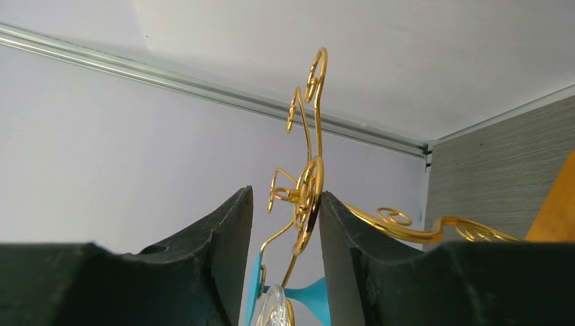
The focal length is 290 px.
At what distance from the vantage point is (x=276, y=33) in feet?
1.357

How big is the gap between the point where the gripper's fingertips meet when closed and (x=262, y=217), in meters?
0.462

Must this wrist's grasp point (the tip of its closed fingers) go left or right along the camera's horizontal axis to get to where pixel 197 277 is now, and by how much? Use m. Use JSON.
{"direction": "left", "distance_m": 0.017}

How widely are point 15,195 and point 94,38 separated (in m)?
0.316

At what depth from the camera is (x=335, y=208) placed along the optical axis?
0.377ft

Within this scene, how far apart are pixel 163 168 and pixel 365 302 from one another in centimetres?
58.3

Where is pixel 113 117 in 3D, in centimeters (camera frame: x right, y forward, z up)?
(-34.9, 57.8, 9.1)

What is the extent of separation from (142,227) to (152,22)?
0.362 metres

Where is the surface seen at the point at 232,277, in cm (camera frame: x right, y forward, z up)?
(-2.0, 10.2, -4.0)

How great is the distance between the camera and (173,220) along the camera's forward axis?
1.857 ft

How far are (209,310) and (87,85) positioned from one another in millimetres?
661

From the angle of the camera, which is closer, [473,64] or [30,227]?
[473,64]

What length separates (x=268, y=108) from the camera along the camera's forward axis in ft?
2.040

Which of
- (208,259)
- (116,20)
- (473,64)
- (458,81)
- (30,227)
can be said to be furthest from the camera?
(30,227)

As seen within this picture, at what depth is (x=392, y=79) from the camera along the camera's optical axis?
1.512ft

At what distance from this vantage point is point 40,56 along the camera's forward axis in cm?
57.1

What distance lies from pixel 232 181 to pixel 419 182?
1.390ft

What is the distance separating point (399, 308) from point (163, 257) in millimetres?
50

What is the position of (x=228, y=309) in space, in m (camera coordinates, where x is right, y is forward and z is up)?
(-0.020, 0.096, -0.048)

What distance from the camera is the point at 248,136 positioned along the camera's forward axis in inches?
24.52

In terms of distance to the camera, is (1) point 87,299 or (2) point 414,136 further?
(2) point 414,136

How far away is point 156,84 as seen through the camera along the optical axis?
598 mm

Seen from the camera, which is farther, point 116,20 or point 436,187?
point 436,187

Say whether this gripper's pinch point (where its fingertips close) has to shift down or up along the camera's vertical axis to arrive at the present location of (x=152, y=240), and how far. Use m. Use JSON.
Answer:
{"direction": "down", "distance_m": 0.127}

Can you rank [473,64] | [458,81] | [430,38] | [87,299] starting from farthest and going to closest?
[458,81]
[473,64]
[430,38]
[87,299]

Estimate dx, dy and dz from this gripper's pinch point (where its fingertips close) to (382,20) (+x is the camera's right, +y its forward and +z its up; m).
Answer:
(0.115, 0.200, 0.188)

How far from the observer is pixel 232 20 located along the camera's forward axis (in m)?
0.406
